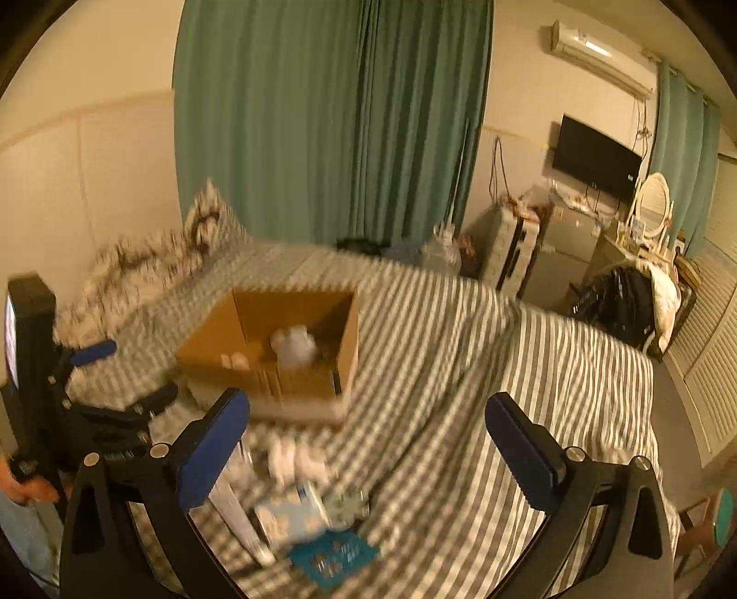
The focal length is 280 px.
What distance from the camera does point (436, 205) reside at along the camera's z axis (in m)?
2.123

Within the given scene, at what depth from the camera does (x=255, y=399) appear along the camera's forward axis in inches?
12.25

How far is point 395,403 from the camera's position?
393mm

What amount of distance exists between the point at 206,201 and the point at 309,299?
0.418m

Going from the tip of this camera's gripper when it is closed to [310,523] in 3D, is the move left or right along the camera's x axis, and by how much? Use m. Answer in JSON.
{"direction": "left", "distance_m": 0.059}

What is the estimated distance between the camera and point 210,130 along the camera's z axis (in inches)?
30.66

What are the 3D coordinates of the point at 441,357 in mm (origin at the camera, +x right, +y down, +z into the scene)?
(118, 78, 443)

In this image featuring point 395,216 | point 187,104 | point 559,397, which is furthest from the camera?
point 395,216

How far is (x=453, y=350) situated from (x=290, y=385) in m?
0.300

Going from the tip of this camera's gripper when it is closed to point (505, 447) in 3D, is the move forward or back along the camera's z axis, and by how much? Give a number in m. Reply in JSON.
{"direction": "back", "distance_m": 0.044}

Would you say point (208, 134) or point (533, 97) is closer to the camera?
point (208, 134)

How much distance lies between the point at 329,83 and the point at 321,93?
134mm

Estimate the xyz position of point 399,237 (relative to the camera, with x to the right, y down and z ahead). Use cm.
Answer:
(26.4, -61.2, 235.2)

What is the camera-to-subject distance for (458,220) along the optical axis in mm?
2093

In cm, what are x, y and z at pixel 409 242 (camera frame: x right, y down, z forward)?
(31.8, -51.7, 213.4)

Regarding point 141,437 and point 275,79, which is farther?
point 275,79

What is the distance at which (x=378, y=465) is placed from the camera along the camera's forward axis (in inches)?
12.26

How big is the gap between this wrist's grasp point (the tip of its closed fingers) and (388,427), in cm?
26.8

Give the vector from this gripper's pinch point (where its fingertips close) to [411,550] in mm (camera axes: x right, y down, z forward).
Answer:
(41, 193, 67)

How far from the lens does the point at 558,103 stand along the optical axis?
127.4 cm

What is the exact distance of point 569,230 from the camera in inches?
56.22

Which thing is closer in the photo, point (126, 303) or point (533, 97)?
point (126, 303)

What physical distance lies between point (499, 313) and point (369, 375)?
0.990 ft

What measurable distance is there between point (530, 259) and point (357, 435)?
1.767 meters

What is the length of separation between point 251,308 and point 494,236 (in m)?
1.642

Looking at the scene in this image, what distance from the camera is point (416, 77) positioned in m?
1.560

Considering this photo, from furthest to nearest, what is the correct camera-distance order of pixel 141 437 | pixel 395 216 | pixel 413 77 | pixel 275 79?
pixel 395 216
pixel 413 77
pixel 275 79
pixel 141 437
